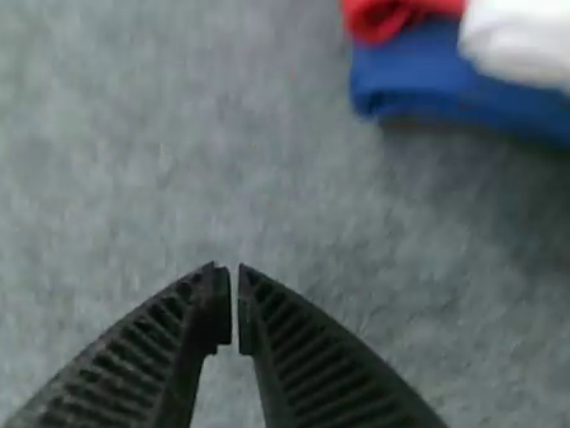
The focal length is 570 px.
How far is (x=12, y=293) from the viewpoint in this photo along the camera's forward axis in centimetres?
16.3

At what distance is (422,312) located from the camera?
0.178 meters

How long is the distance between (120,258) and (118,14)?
80mm

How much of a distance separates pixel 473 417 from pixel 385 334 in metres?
0.035

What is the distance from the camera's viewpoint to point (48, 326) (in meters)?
0.163

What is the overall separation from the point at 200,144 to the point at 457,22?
8.3 centimetres

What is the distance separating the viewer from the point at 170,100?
18.1cm

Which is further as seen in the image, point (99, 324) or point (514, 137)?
point (514, 137)

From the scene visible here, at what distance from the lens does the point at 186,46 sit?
18.6cm

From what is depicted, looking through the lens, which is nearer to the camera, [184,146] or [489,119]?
[489,119]

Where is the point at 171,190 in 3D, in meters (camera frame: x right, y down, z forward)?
(-0.035, -0.007, 0.175)

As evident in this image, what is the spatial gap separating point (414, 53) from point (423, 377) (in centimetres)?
9.4

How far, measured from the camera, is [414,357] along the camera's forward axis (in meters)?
0.175

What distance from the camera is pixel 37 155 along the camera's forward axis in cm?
17.2

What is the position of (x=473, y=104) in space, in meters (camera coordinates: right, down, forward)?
(0.046, -0.027, 0.142)

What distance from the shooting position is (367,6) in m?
0.140
